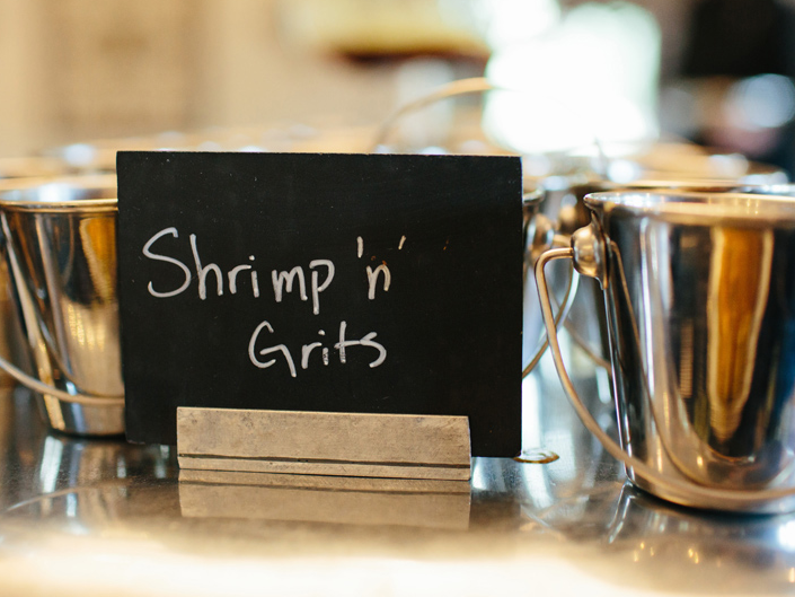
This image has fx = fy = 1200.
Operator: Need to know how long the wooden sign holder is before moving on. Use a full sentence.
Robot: The object referred to as the wooden sign holder is roughly 8.1 centimetres long.
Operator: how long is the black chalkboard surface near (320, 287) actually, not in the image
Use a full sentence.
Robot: The true length of the black chalkboard surface near (320, 287), not its pixel size, is 11.2 centimetres.
